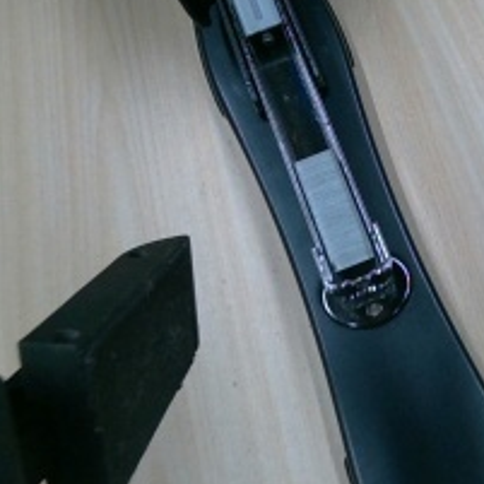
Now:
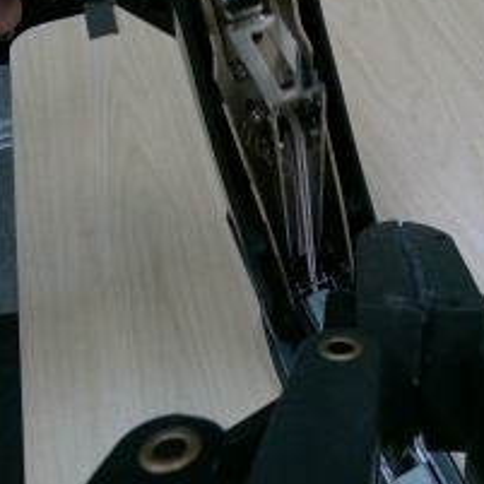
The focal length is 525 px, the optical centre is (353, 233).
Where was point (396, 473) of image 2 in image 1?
[294, 156]
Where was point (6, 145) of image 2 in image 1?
out of view
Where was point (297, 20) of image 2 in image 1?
moved
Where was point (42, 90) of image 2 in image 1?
out of view
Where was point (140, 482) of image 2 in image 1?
on the gripper
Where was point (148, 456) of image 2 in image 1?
on the gripper
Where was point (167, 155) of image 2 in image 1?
out of view
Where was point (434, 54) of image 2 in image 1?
out of view
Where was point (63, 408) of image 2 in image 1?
out of view
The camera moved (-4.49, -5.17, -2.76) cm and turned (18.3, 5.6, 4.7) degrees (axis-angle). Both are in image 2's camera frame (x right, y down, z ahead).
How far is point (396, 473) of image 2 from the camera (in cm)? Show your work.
Match in image 1: (294, 156)
Lens distortion: small
With the camera's turn undone = (294, 156) rotated by (-18.3, -5.6, -4.7) degrees = (241, 333)
Disparity in x = 241 - 396 = -155 px
Pixels from centre = 241 - 353 = -112 px
Depth = (focal length × move right - pixels from centre × move ahead) / disparity = (525 × (-4.49) - (-112) × (-2.76)) / (-155) = (-2357.25 - 309.12) / (-155) = -2666.37 / (-155) = 17.2 cm
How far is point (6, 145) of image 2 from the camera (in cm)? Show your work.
Match in image 1: out of view, so can't triangulate
Depth ≈ 120.8 cm
